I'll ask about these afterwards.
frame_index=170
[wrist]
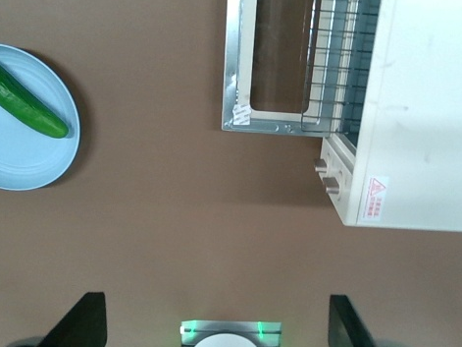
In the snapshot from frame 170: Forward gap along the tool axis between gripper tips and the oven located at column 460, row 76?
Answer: 24.2 cm
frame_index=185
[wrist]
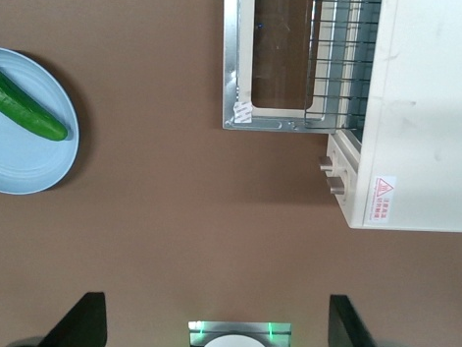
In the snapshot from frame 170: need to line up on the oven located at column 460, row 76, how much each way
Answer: 22.3 cm right, 11.3 cm up
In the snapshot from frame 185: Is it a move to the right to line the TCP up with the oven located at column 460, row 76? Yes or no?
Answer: yes
